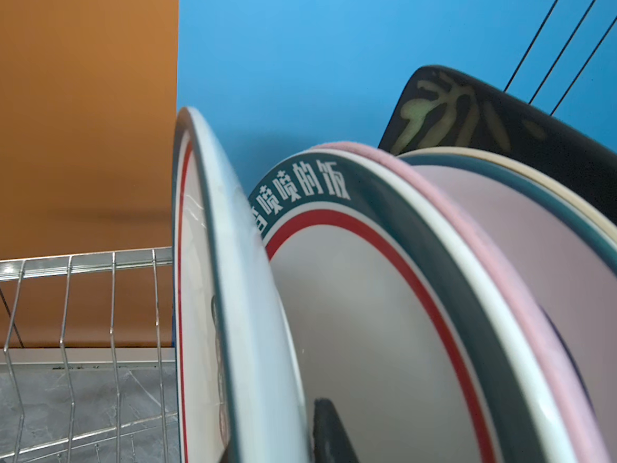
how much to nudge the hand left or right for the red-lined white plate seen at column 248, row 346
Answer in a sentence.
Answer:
The arm's lateral step to align the jaws with the red-lined white plate seen at column 248, row 346 is 0.6 centimeters left.
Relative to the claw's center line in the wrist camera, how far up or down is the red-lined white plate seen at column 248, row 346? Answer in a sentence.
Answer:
The vertical component of the red-lined white plate seen at column 248, row 346's offset from the gripper axis, in the wrist image, is 3.9 centimeters up.
